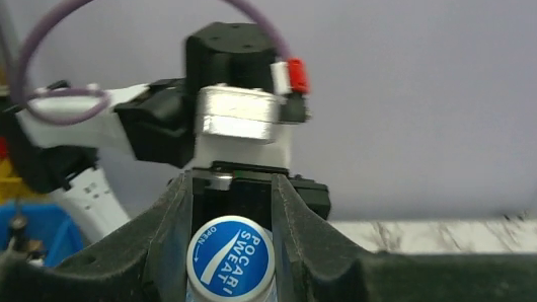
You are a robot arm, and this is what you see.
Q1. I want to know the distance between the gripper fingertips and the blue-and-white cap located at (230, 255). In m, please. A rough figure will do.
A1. ~0.04 m

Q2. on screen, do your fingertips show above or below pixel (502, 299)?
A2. above

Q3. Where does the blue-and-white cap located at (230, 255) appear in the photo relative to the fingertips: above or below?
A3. below

